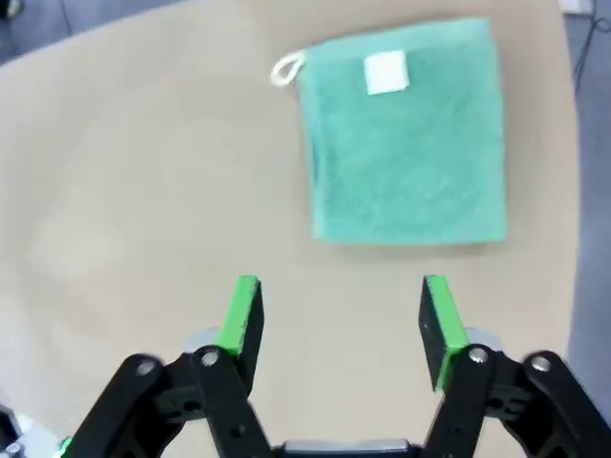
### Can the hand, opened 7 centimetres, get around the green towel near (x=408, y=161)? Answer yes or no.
No.

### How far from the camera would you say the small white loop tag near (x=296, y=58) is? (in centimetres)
Approx. 36.3 centimetres.

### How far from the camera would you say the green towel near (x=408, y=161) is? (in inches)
Approx. 13.1 inches.

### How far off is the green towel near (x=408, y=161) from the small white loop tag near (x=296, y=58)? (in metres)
Approx. 0.138 metres.

